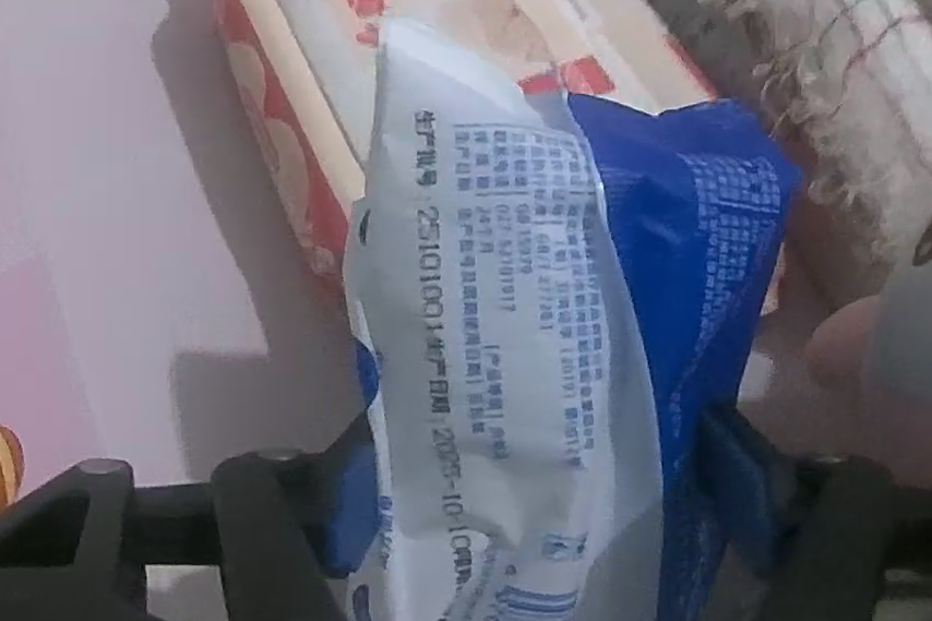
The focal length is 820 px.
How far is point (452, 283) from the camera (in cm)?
11.7
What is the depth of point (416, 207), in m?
0.117
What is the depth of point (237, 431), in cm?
20.3
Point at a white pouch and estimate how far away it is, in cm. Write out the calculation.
Position in the image: (514, 416)
Opposite edges: (357, 339), (638, 335)
Size in pixels = sqrt((638 - 357)^2 + (339 - 335)^2) = 281 px
Physical size ≈ 4.2 cm
Distance from the camera = focal length * physical size / size in pixels = 820 * 4.2 / 281 = 12.3 cm
